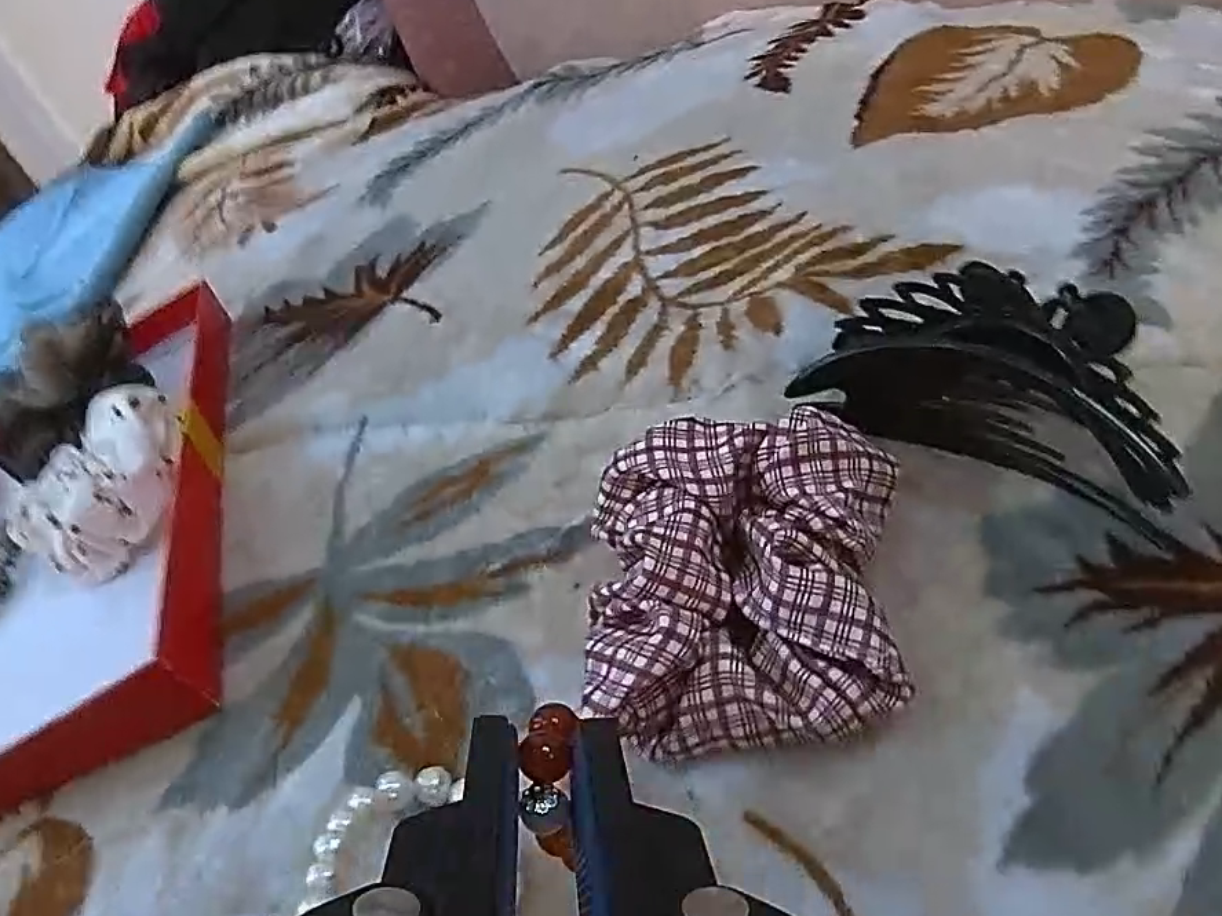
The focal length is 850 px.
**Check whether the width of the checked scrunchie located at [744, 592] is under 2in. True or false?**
False

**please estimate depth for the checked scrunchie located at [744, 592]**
Roughly 181mm

